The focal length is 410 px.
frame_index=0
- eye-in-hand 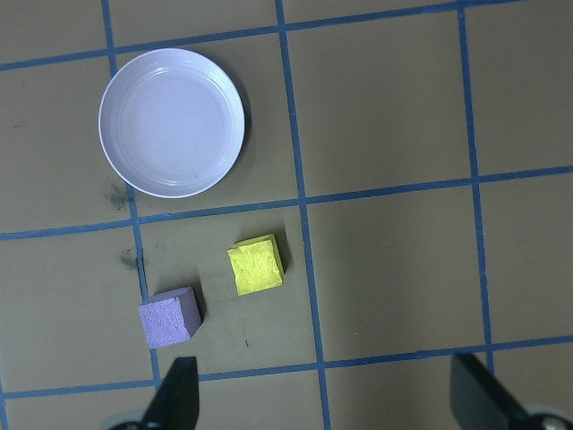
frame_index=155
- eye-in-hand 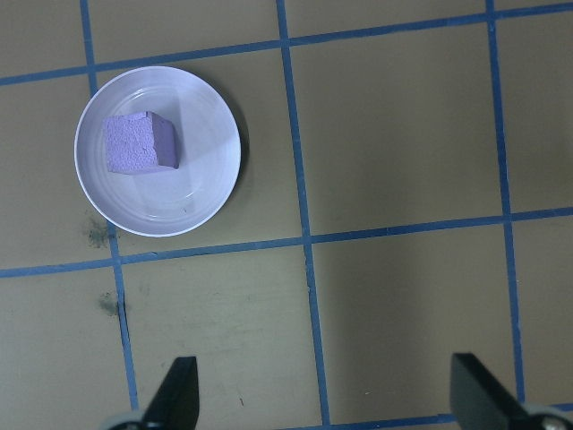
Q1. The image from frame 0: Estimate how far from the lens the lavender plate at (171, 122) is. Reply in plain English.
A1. Looking through the camera, the lavender plate at (171, 122) is about 57.8 cm away.

